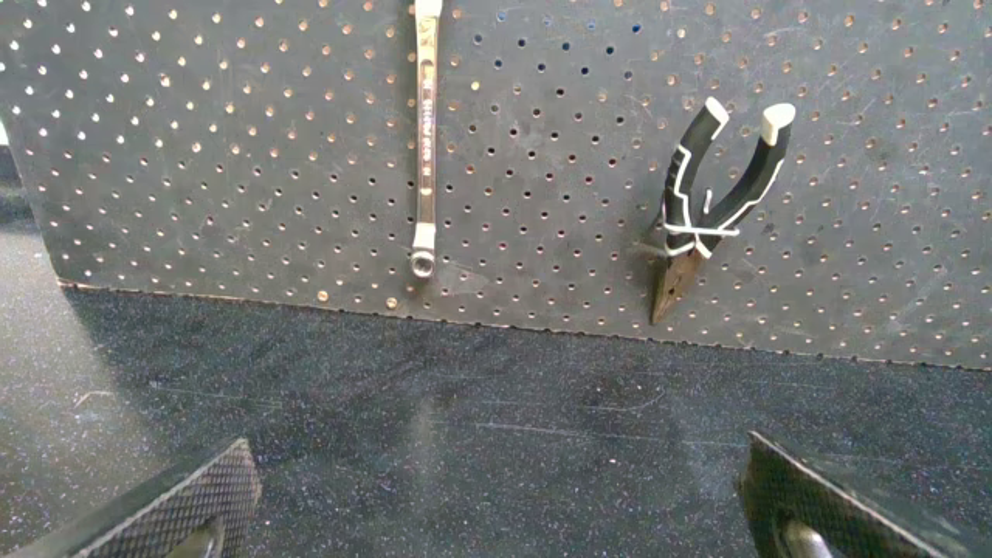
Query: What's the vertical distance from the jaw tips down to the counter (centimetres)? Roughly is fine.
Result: 15 cm.
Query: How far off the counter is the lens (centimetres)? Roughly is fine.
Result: 23 cm.
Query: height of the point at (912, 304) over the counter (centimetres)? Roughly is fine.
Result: 5 cm.
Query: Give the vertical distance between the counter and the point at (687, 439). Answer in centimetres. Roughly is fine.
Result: 0 cm.
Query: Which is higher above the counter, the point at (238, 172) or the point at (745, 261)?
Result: The point at (238, 172).
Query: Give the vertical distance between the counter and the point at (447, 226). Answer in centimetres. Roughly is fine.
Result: 8 cm.
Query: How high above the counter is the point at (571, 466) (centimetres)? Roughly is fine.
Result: 0 cm.
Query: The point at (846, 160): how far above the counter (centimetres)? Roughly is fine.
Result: 14 cm.
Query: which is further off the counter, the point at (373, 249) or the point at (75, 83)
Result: The point at (75, 83).
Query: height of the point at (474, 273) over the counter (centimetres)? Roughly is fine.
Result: 4 cm.
